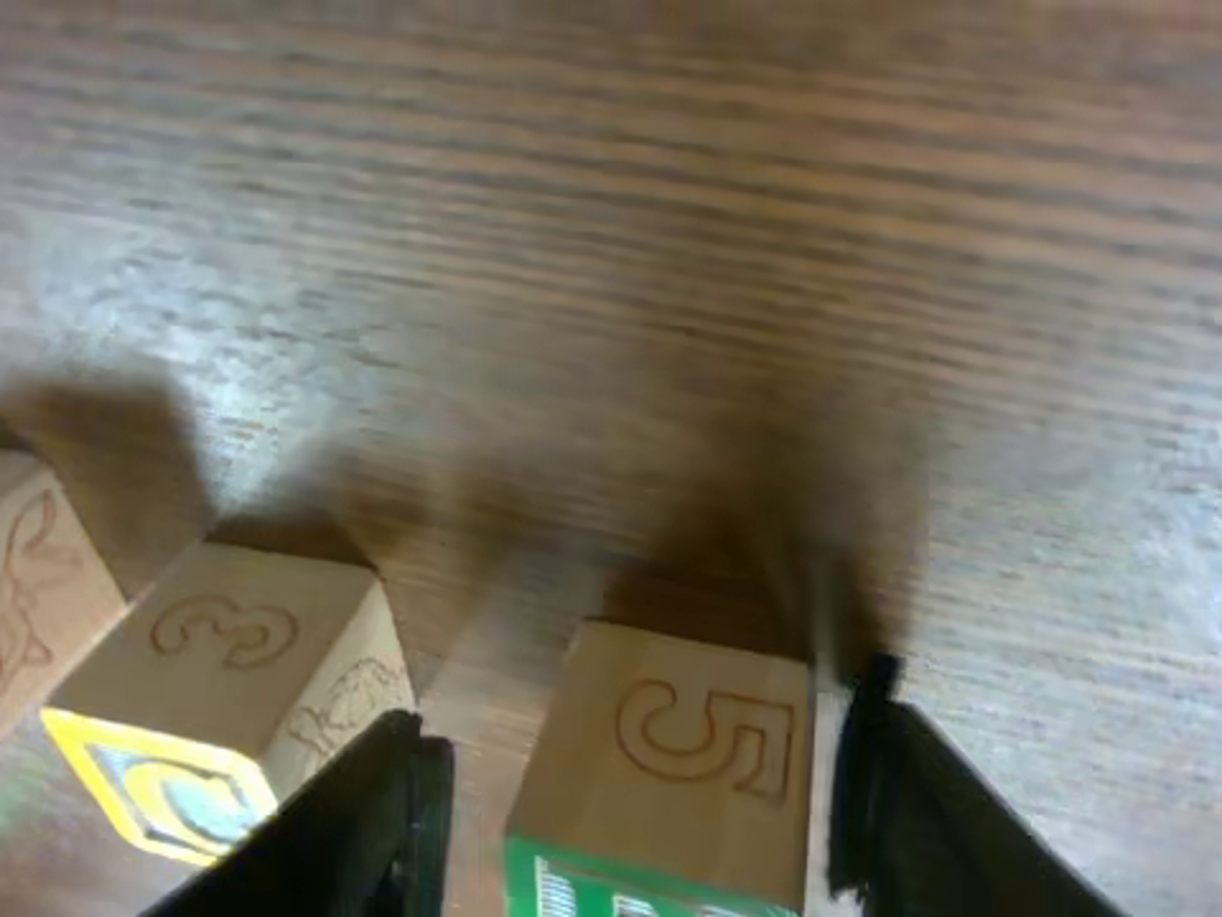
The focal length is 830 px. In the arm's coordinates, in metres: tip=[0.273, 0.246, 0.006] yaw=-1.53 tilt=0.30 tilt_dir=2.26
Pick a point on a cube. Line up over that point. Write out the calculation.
Cube: pixel (658, 824)
Spot straight below the gripper: (594, 759)
Error right in the picture ≈ 0.009 m
Error up in the picture ≈ 0.007 m (as if seen from straight overhead; perspective puts the point's pixel below the landing spot)
Picture right, in the arm's axes = (cos(yaw), sin(yaw)) = (cos(-1.53), sin(-1.53)) = (0.041, -0.999)
Picture up, in the arm's axes = (-sin(yaw), cos(yaw)) = (0.999, 0.041)
Move = error right × picture right + error up × picture up = 0.009 × (0.041, -0.999) + 0.007 × (0.999, 0.041) = (0.007, -0.009) m
Target = tip + move = (0.273, 0.246) + (0.007, -0.009) = (0.280, 0.237) m
Length of the move = √(0.007² + (-0.009)²) = 0.011 m
Lined up to begin with (within 0.02 m)? 0.011 < 0.02, so yes
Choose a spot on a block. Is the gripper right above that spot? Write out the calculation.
Block: pixel (243, 673)
Spot straight below the gripper: (594, 759)
Error right in the picture ≈ -0.041 m
Error up in the picture ≈ 0.007 m
Picture right, in the arm's axes = (cos(yaw), sin(yaw)) = (cos(-1.53), sin(-1.53)) = (0.041, -0.999)
Picture up, in the arm's axes = (-sin(yaw), cos(yaw)) = (0.999, 0.041)
Move = error right × picture right + error up × picture up = -0.041 × (0.041, -0.999) + 0.007 × (0.999, 0.041) = (0.005, 0.041) m
Target = tip + move = (0.273, 0.246) + (0.005, 0.041) = (0.278, 0.287) m
Length of the move = √(0.005² + 0.041²) = 0.041 m
Lined up (within 0.02 m)? 0.041 ≥ 0.02, so no
